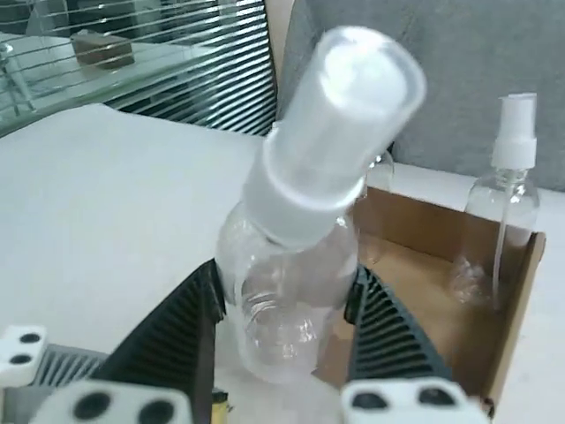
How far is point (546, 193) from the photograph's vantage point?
415 mm

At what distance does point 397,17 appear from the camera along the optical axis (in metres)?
0.399

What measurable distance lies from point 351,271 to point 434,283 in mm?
225

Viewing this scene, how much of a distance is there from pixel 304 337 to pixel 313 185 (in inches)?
2.72

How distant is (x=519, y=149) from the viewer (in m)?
0.230

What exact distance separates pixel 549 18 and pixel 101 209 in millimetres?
468

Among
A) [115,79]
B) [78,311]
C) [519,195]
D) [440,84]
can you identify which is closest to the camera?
[519,195]

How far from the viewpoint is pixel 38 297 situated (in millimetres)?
332

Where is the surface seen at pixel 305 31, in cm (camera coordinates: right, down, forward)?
(1.7, -21.6, 47.7)

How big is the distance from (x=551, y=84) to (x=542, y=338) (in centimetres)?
22.1

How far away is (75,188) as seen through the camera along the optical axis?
19.15 inches

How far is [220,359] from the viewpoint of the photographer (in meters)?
0.277

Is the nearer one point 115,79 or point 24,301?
point 24,301

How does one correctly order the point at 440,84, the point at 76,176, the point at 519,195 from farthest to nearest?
the point at 76,176, the point at 440,84, the point at 519,195

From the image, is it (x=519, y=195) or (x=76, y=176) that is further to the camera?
(x=76, y=176)

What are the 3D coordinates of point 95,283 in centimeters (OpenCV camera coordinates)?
(-16.9, 6.2, 34.5)

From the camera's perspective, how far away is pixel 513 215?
25.0cm

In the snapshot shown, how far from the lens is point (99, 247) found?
38.6 centimetres

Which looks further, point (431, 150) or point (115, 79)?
point (115, 79)

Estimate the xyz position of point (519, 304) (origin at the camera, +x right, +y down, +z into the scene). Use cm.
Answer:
(13.3, 5.3, 23.2)

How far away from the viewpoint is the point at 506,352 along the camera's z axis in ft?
0.669

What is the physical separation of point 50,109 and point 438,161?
69.3 cm

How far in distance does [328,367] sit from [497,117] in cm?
29.4
